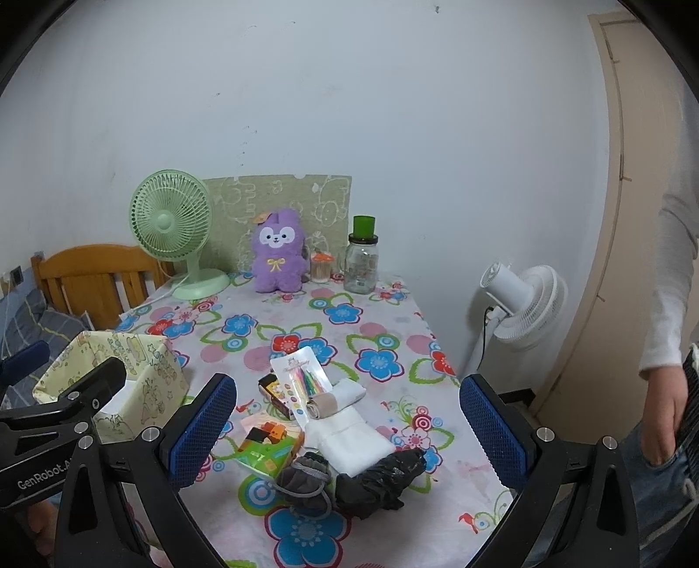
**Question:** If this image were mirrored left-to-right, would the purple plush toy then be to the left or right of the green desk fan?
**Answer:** left

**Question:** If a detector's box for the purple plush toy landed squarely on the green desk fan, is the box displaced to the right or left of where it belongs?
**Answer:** left

